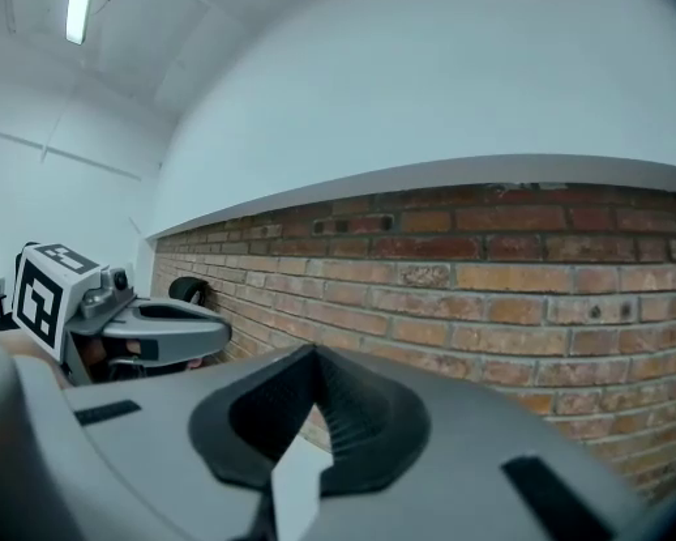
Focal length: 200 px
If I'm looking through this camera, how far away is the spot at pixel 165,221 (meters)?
1.042 m.

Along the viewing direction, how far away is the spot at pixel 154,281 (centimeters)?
155.1 cm.

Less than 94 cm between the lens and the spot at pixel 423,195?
Yes.

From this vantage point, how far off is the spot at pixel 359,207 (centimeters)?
47.5 cm.

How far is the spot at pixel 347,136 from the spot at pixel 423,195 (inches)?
8.1 in.

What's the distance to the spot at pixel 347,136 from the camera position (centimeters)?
34.4 cm.

